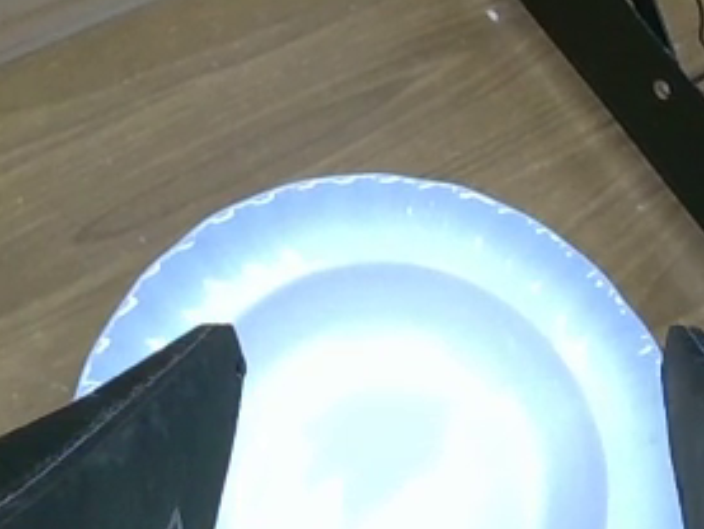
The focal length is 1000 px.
The point at (341,179) or the point at (425,44), farther from camera?
=> The point at (425,44)
If I'm looking through this camera, how far away is the point at (90,92)? Measure in centimetres.
=> 40.4 centimeters
How far is the point at (174,425) from where the picture was taken? Measure in centimetres.
=> 12.6 centimeters
Please report the distance between the lens and the point at (11,95). Measure in centimetres.
=> 39.7 centimeters
what depth is the point at (110,293) at
Measure in centimetres.
=> 37.2 centimeters
Depth reading at the point at (69,118)? Measure in centimetres.
=> 39.8 centimeters
